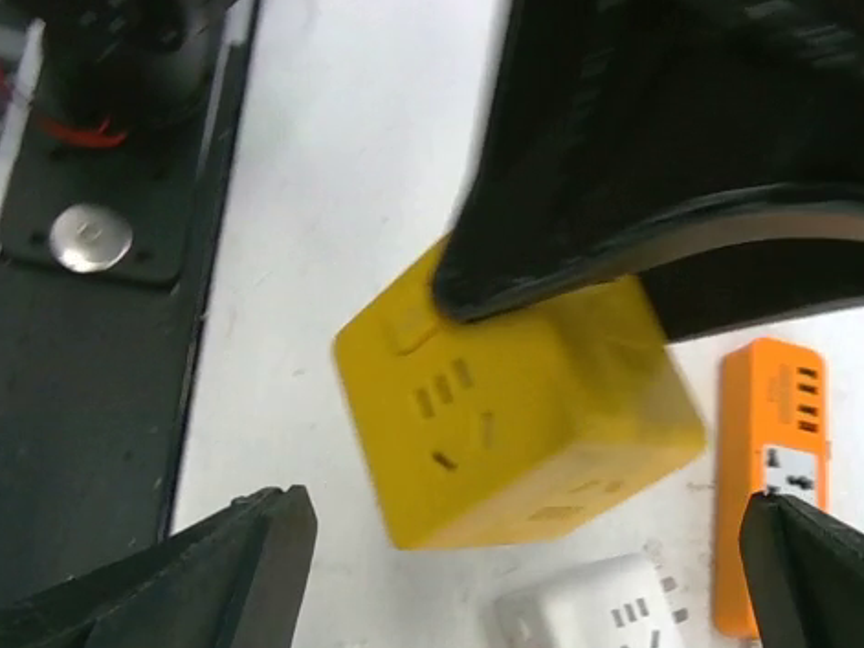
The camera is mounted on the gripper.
**An instruction says 'move ___ from the yellow cube adapter at (521,410) to reach the orange power strip at (771,458)' in the camera's view. Which word would make it wrong, left or right?
a. right
b. left**
b. left

**After rotating the frame by 180°, which direction from the orange power strip at (771,458), right or left, would you look to find the yellow cube adapter at (521,410)?
a. left
b. right**
b. right

**Would it be incorrect to say the yellow cube adapter at (521,410) sits farther from the lens than the orange power strip at (771,458)?
a. yes
b. no**
a. yes

**With one ping from a sonar on the camera, would it pick up the echo off the orange power strip at (771,458) after the one off the yellow cube adapter at (521,410)?
a. yes
b. no**
a. yes

